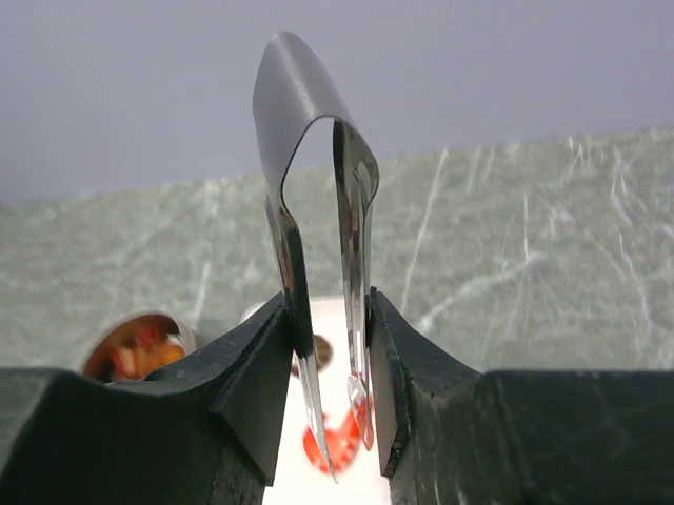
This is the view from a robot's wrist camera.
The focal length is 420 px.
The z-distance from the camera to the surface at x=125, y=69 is fifty-three centimetres.
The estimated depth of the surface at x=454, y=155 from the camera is fifty-seven centimetres.
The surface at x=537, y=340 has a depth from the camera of thirty-nine centimetres.
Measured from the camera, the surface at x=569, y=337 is thirty-eight centimetres away.
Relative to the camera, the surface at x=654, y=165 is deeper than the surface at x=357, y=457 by fifteen centimetres.
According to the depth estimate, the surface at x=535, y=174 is fifty-two centimetres from the camera.
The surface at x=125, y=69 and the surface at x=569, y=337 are sixty centimetres apart.
